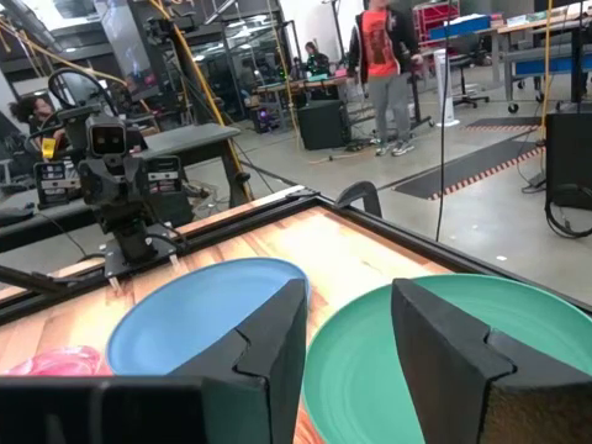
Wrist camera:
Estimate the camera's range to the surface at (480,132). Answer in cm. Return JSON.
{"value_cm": 394.9}

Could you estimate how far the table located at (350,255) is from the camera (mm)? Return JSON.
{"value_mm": 602}

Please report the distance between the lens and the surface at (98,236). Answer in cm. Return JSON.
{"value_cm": 107.0}

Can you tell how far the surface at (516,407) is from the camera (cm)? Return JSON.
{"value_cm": 5.2}

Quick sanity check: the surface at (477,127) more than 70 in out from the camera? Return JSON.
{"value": true}

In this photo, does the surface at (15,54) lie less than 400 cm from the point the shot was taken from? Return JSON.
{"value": false}

